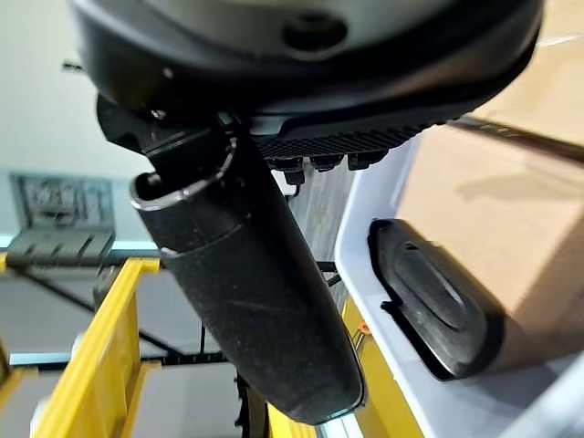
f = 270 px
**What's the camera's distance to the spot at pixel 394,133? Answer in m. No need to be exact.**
Approximately 0.07 m.

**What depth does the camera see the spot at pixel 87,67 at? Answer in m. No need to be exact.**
Approximately 0.05 m.

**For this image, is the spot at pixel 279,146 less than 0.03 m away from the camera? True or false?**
false

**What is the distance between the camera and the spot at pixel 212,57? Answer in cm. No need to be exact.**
Somewhere near 4 cm.

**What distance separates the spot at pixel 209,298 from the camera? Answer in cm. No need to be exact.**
It's 7 cm away.

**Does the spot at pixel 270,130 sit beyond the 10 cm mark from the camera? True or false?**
false

